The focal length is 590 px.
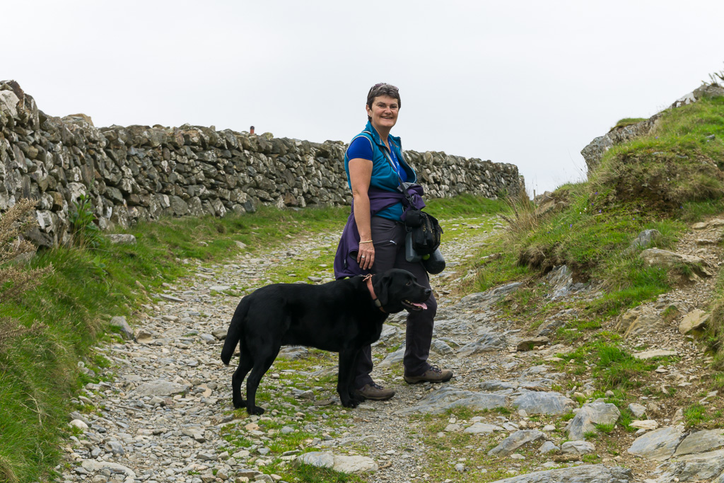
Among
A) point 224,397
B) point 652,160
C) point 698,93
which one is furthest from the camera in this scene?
point 698,93

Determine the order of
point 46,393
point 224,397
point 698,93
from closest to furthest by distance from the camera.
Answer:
point 46,393
point 224,397
point 698,93

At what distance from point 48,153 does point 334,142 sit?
34.3 feet

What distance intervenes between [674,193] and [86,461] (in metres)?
6.59

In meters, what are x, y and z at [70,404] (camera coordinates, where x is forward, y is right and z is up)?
(4.19, -2.07, -1.15)

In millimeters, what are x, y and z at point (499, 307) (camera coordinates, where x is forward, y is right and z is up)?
(6887, 1603, -766)

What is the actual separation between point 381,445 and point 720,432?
77.2 inches

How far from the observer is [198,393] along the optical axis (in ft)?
16.3

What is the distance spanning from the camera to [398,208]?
4.57m

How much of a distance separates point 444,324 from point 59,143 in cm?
591

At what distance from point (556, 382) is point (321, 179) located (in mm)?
12051

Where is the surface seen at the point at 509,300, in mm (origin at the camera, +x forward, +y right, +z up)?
(6906, 1723, -686)

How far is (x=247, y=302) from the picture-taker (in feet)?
14.6

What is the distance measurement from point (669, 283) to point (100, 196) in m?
8.17

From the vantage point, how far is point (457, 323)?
22.0 feet

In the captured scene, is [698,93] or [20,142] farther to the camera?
[698,93]

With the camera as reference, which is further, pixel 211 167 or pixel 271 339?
pixel 211 167

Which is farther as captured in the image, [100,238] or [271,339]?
[100,238]

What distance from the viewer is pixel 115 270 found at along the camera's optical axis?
7.55m

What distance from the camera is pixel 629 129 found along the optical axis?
44.1 ft

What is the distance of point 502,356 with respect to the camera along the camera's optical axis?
548cm

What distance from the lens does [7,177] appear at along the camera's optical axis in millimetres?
6398

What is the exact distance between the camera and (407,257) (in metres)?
4.55
